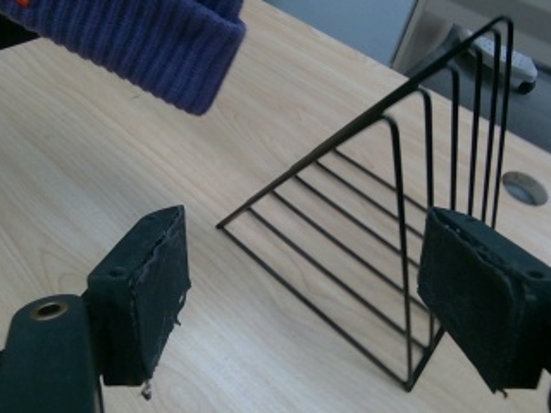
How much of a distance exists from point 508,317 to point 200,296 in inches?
9.53

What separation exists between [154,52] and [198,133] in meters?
0.19

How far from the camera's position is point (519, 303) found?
0.06m

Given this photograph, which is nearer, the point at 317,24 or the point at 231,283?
the point at 231,283

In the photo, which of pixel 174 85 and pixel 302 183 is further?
pixel 302 183

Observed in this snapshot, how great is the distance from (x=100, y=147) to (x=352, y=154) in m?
0.26

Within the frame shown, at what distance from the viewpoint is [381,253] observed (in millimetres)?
327

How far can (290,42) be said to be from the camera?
1.731ft

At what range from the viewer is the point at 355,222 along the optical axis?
1.124 feet

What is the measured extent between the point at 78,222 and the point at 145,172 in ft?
0.24

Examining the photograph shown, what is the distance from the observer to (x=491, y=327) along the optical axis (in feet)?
0.23

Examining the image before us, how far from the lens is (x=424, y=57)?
166.5cm

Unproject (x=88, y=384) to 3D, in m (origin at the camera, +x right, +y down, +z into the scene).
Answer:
(-0.025, 0.024, 0.049)

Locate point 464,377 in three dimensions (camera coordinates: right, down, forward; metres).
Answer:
(0.136, 0.124, 0.270)

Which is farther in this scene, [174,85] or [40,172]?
[40,172]

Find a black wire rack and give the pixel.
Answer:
(390, 215)

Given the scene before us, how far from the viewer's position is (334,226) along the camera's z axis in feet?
1.11

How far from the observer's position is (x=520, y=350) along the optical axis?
6.6 centimetres
